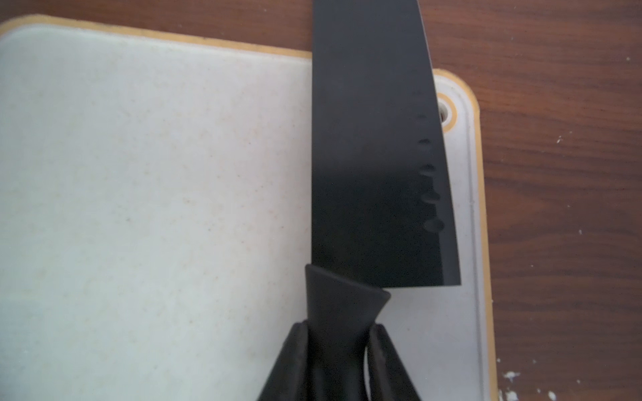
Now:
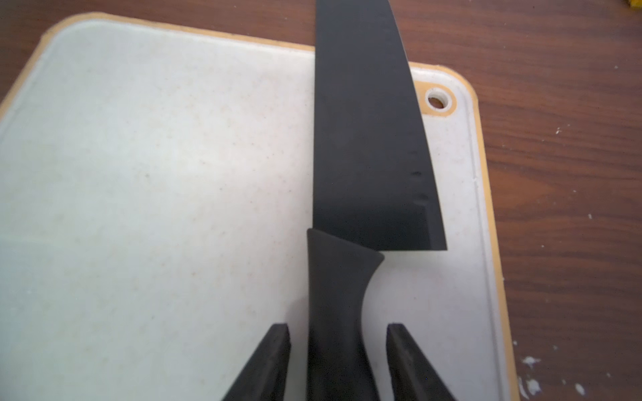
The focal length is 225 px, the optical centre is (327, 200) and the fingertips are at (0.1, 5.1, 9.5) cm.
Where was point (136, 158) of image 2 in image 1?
[113, 201]
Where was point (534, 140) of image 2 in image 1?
[534, 152]
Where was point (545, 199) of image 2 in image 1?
[538, 217]
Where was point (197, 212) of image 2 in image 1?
[187, 257]
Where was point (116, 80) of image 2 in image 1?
[74, 105]
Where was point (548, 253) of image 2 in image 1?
[536, 272]
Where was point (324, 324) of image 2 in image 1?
[323, 368]
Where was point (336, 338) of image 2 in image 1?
[335, 377]
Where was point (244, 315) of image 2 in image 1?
[245, 358]
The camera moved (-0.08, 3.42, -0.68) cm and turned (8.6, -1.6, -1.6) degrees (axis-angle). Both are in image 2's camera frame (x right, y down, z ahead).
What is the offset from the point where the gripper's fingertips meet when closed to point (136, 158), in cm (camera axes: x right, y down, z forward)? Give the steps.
Same point in image 1: (113, 201)
Lens distortion: small
Without the rotation = (113, 201) rotated by (-8.6, 1.6, 1.6) degrees = (122, 229)
Disparity in y = 229 - 158 = 71 px
Pixels from centre = 229 - 200 = 29 px
Depth = (focal length * move down - pixels from centre * move ahead) / disparity = (225 * 3.42 - 29 * (-0.68)) / 71 = (769.5 - (-19.72)) / 71 = 789.22 / 71 = 11.1 cm
Right of the camera: about -9.5 cm
Down from the camera: about -1.9 cm
Offset = (right, down, depth) - fingertips = (-9.5, -1.9, 11.1) - (0.1, 5.1, 9.5) = (-9.6, -7.0, 1.6) cm
Between the fingers? no
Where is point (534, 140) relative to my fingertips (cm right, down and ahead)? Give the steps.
Same point in image 1: (534, 152)
Lens distortion: small
Without the rotation = (534, 152) rotated by (-8.6, 1.6, 1.6) degrees = (543, 192)
Disparity in y = 192 - 140 = 52 px
Pixels from centre = 192 - 200 = -8 px
Depth = (focal length * move down - pixels from centre * move ahead) / disparity = (225 * 3.42 - (-8) * (-0.68)) / 52 = (769.5 - 5.44) / 52 = 764.06 / 52 = 14.7 cm
Right of the camera: about 13.5 cm
Down from the camera: about -3.6 cm
Offset = (right, down, depth) - fingertips = (13.5, -3.6, 14.7) - (0.1, 5.1, 9.5) = (13.4, -8.7, 5.2) cm
Between the fingers? no
